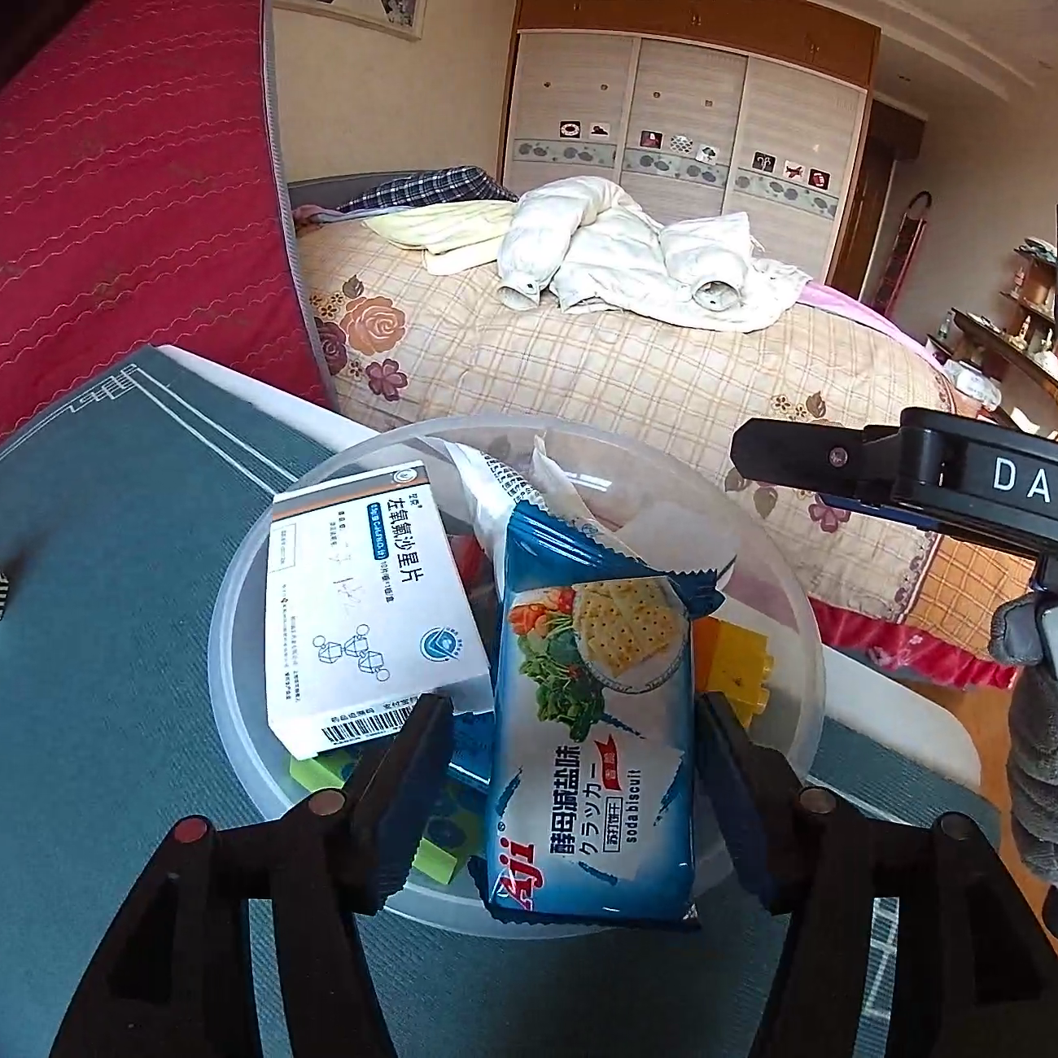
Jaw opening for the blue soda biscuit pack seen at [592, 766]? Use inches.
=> roughly 1.6 inches
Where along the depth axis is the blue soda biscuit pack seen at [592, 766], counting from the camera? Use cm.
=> roughly 9.6 centimeters
